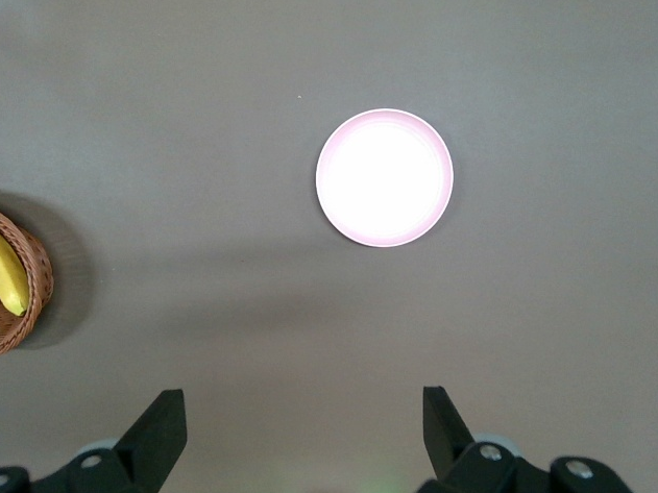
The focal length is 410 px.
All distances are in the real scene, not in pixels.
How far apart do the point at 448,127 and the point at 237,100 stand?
0.31 m

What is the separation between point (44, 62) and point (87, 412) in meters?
0.56

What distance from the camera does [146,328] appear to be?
655 mm

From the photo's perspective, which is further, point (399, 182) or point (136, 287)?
point (136, 287)

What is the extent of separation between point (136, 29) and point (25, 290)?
0.41 metres

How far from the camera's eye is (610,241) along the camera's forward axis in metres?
0.61

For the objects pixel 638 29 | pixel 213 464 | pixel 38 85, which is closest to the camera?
pixel 638 29

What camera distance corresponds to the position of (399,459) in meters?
0.68

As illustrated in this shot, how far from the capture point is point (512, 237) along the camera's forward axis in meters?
0.61

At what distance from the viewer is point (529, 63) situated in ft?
1.88

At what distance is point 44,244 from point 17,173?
0.378ft

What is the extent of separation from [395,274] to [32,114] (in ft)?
1.98

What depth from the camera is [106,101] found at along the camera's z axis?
601mm

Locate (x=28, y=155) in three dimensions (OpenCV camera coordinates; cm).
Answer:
(-46.2, -14.0, 61.7)

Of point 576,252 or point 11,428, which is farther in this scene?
point 11,428

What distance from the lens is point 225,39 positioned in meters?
0.58

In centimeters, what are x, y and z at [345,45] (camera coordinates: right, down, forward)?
(2.4, -28.9, 57.8)

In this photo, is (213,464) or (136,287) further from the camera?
(213,464)

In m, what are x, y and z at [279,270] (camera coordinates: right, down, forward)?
(-0.077, 0.038, 0.633)

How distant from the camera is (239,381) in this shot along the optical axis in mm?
665

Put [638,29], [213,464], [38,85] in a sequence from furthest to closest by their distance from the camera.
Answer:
[213,464] → [38,85] → [638,29]

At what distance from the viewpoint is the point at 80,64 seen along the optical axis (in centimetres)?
59.4

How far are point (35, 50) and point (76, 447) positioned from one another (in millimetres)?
647
